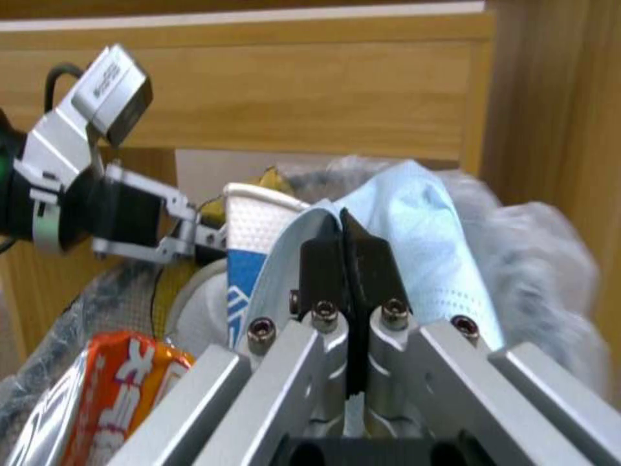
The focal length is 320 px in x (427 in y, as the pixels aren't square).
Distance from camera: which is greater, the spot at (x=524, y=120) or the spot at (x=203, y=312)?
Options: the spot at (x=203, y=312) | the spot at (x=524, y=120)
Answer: the spot at (x=524, y=120)
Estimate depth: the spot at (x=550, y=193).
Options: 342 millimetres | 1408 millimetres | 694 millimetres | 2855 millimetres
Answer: 342 millimetres
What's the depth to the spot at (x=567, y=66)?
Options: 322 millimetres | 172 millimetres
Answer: 322 millimetres
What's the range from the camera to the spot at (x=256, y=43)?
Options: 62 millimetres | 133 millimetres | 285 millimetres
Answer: 285 millimetres
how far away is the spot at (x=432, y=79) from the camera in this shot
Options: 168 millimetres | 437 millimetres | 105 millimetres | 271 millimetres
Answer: 271 millimetres
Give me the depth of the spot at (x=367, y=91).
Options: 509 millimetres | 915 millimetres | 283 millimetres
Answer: 283 millimetres
